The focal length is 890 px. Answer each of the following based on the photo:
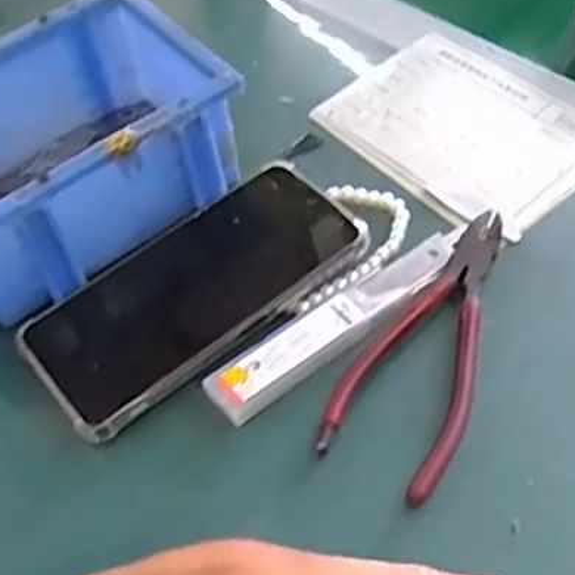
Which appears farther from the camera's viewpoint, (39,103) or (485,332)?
(39,103)

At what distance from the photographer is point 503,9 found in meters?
0.990

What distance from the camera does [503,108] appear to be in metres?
0.512

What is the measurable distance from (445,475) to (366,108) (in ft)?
0.803

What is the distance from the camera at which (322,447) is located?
0.381 m

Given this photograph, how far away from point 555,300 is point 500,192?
8.1 cm

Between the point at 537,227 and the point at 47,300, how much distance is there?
25.1 cm

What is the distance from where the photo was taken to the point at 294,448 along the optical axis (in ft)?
1.284

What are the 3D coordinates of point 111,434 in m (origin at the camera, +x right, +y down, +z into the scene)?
(-0.079, 0.066, 0.397)

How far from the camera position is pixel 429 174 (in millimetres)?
485

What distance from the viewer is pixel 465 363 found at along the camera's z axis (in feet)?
1.307

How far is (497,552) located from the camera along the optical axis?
0.353m

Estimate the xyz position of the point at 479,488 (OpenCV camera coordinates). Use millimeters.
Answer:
(80, 84, 365)

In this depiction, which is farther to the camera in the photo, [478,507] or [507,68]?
[507,68]

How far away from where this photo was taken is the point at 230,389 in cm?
39.6

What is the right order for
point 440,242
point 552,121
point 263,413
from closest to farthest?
1. point 263,413
2. point 440,242
3. point 552,121

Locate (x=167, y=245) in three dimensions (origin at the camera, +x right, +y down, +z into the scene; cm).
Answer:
(-6.3, -2.2, 46.6)

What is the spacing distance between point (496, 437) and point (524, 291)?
81 millimetres

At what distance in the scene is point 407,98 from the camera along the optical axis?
533 mm

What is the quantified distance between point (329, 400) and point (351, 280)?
70mm

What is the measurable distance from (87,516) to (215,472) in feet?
0.200

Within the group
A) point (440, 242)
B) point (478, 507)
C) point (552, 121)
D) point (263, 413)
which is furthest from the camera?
point (552, 121)

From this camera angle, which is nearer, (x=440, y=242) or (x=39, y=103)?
(x=440, y=242)
